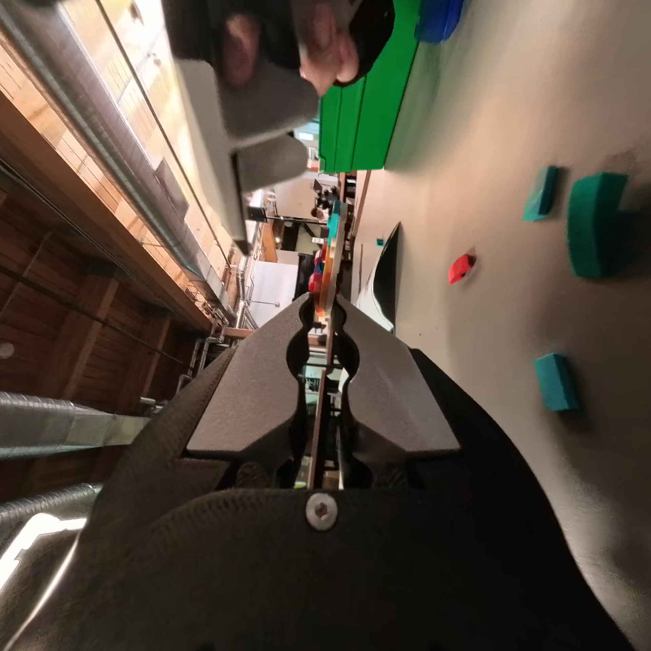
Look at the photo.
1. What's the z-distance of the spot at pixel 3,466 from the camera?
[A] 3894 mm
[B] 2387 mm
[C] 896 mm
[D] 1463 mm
B
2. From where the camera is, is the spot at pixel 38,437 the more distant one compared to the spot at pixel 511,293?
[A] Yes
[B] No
A
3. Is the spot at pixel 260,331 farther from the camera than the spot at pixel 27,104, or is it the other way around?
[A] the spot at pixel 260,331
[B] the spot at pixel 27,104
B
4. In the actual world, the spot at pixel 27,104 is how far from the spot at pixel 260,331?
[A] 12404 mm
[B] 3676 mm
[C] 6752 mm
B
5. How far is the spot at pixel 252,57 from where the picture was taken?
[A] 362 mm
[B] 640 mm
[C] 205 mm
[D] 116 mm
D
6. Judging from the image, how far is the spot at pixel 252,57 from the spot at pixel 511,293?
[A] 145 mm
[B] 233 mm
A
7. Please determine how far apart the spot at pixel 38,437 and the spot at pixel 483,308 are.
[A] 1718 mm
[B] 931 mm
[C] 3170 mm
C
